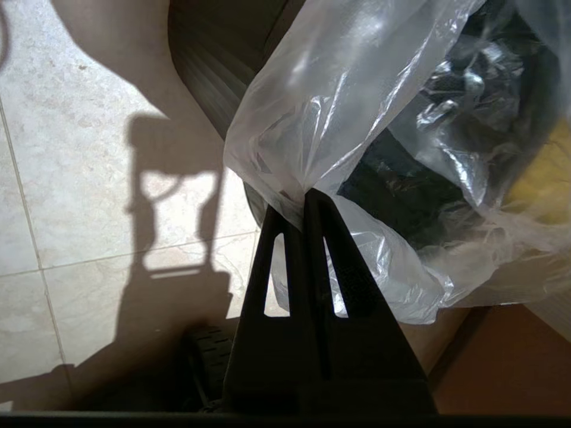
**The spot at (106, 260) or the spot at (102, 374): which one is nearer the camera? Reply in plain English.**
The spot at (106, 260).

**When you look at this picture and think about how far things are from the camera, which would you say is nearer, the spot at (190, 296) or the spot at (150, 222)? Reply in plain English.**
Closer: the spot at (150, 222)

**Would the spot at (551, 377) be more than 2000 millimetres from the camera in this shot?**
no

**What's the z-distance of the spot at (14, 310) from the camera? (in millimetres) Reply in plain English.**
I'd say 482 millimetres.

**What's the z-distance of the spot at (41, 179) from the camera? (in millimetres) Reply in plain English.**
413 millimetres or so.

**If you stretched a string from the spot at (102, 374) straight to the spot at (190, 296), how long would it be? (in millimetres) Reply in plain English.**
Estimated: 206 millimetres.

